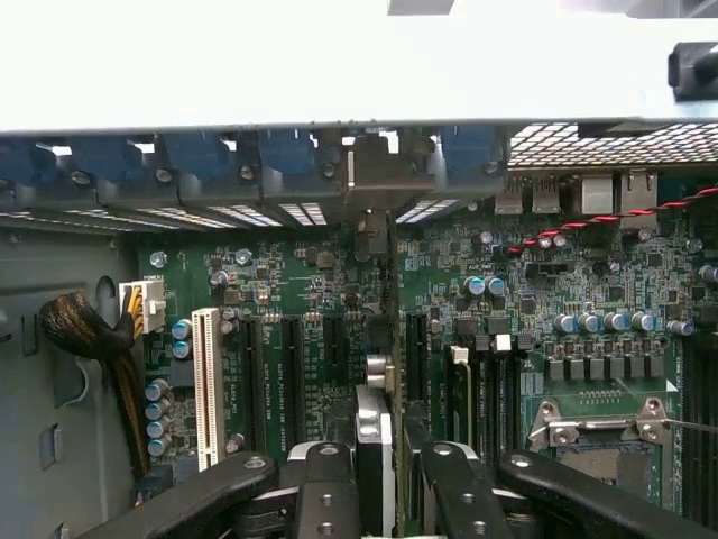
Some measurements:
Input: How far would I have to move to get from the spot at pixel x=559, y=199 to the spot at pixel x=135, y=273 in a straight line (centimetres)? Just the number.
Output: 21.1
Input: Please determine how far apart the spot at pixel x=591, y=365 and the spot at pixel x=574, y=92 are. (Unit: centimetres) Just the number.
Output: 18.7
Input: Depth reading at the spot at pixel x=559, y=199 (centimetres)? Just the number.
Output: 20.8
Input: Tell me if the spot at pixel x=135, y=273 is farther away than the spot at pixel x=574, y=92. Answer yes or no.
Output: Yes.
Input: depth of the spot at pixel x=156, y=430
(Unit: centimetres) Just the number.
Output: 21.4
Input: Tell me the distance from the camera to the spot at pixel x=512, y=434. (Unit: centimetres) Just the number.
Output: 22.4
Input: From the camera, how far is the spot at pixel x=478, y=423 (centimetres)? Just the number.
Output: 22.3
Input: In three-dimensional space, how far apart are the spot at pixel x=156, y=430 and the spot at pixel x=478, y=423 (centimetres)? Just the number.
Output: 16.0
